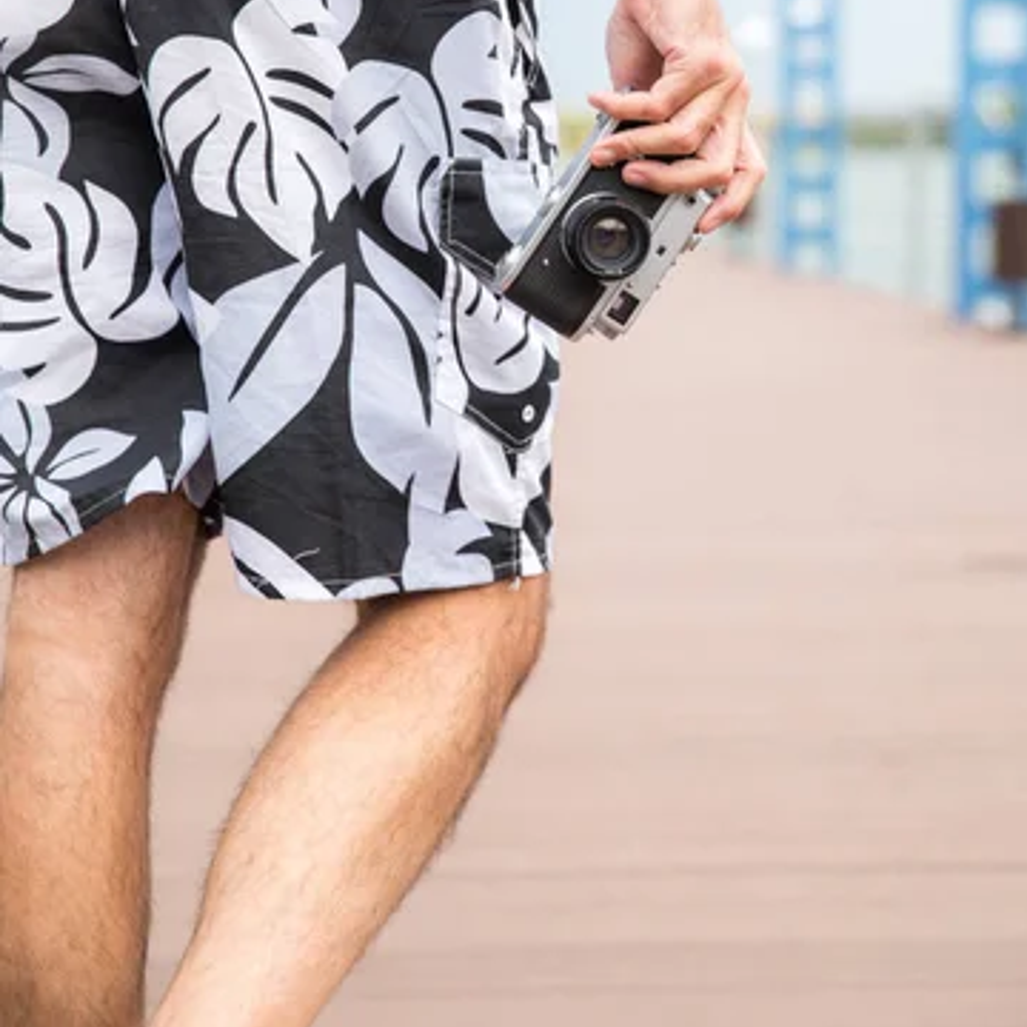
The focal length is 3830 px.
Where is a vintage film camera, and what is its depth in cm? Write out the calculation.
Location: (597, 246)
Edge pixels: (523, 309), (706, 192)
Size in pixels = sqrt((706 - 523)^2 + (309 - 192)^2) = 217 px
Physical size: about 12.8 cm
Depth = focal length * physical size / size in pixels = 3830 * 12.8 / 217 = 225.9 cm
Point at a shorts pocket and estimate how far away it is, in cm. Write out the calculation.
Location: (480, 318)
Edge pixels: (477, 161), (506, 446)
Size in pixels = sqrt((506 - 477)^2 + (446 - 161)^2) = 286 px
Physical size: about 17.2 cm
Depth = focal length * physical size / size in pixels = 3830 * 17.2 / 286 = 230.3 cm
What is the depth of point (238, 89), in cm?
228.0
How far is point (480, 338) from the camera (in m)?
2.291
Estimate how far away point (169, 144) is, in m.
2.292
